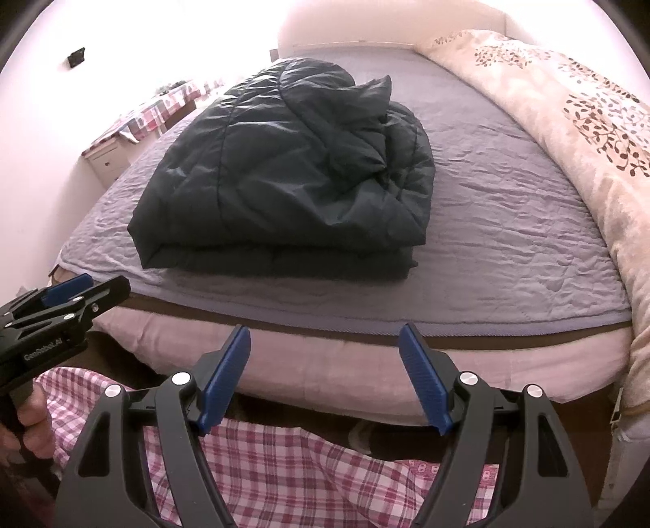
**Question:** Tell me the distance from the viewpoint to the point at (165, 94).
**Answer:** Around 44.5 in.

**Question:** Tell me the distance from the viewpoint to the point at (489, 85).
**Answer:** Around 17.7 in.

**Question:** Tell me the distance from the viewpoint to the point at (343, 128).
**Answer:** Around 7.4 in.

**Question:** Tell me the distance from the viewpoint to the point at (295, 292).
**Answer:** Around 8.2 in.

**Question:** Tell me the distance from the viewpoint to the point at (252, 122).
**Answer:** Around 6.9 in.

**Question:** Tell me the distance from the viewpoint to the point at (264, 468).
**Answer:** Around 6.1 in.

